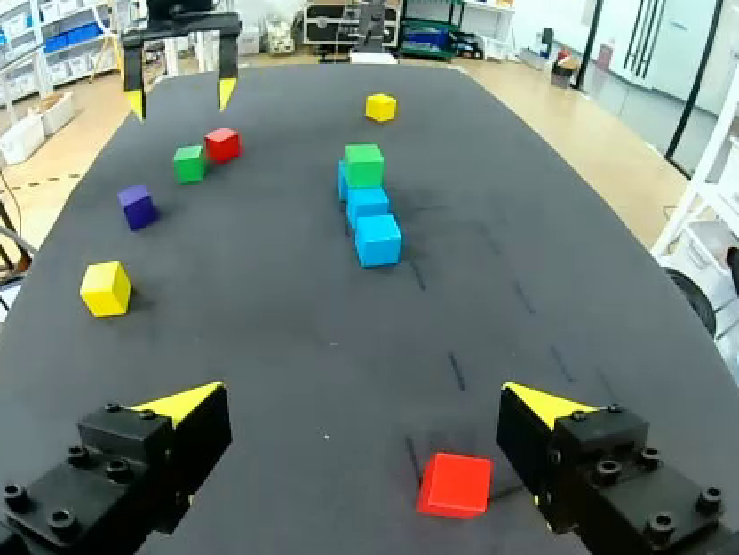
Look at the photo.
Question: Cropping slivers off the image's upper edge, which object is lost sooner, the yellow cube at x=107, y=287 or the green cube at x=363, y=162?
A: the green cube
B: the yellow cube
Answer: A

Question: To narrow the gap between the yellow cube at x=107, y=287 and the green cube at x=363, y=162 by nudging only the green cube at x=363, y=162, which side of the green cube at x=363, y=162 do you touch, right or left, in the camera's view?
A: right
B: left
Answer: A

Question: Knock the purple cube at x=135, y=198 into the small blue cube at x=375, y=235: which way does the small blue cube at x=375, y=235 go on camera, left or right?
A: left
B: right
Answer: B

Question: In a camera coordinate system whose z axis points into the scene, would the purple cube at x=135, y=198 sit at a higher z than the red cube at x=455, y=482?
A: no
B: yes
Answer: B

Question: Suppose the purple cube at x=135, y=198 is to be moved into the small blue cube at x=375, y=235's column of the photo. Is the needed shift toward the left?
A: yes
B: no
Answer: B

Question: If I poke the left side of the yellow cube at x=107, y=287, as seen in the image, does it move closer to the green cube at x=363, y=162?
A: yes
B: no
Answer: A

